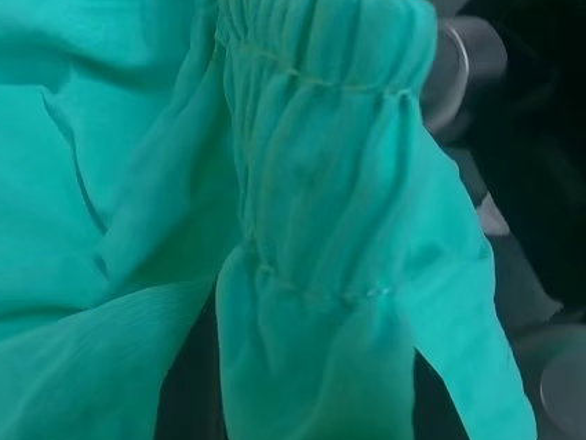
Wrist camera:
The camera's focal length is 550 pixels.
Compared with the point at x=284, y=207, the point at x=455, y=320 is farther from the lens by 6 cm.
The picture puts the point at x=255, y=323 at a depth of 6 cm.
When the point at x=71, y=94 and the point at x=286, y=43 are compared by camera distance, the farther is the point at x=71, y=94.
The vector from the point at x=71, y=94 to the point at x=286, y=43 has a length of 12 cm.
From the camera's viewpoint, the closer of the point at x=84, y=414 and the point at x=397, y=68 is the point at x=397, y=68.
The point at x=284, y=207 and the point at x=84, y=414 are 5 cm apart.
